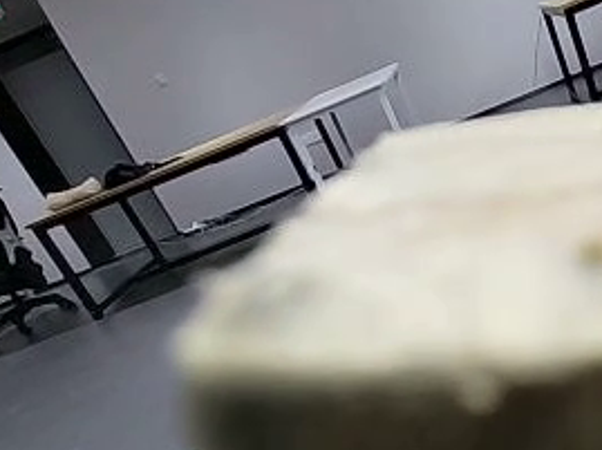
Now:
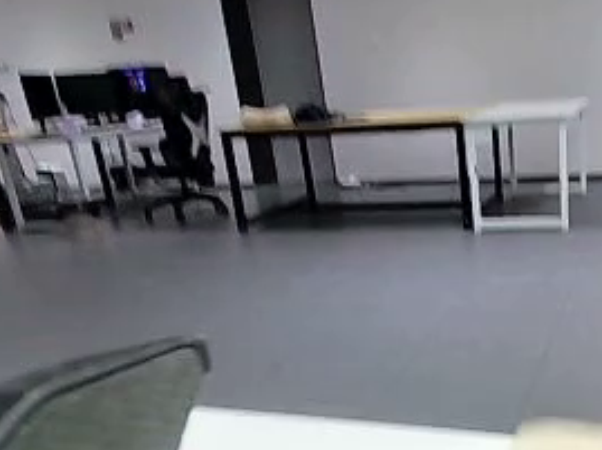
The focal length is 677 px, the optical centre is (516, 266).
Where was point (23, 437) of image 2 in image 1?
on the gripper
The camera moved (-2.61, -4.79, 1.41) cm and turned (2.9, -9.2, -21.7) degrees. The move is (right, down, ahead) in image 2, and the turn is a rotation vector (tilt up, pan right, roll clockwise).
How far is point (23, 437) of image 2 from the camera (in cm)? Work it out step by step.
Same point in image 1: it moves with the camera, so can't triangulate
Depth by eye ≈ 6.2 cm
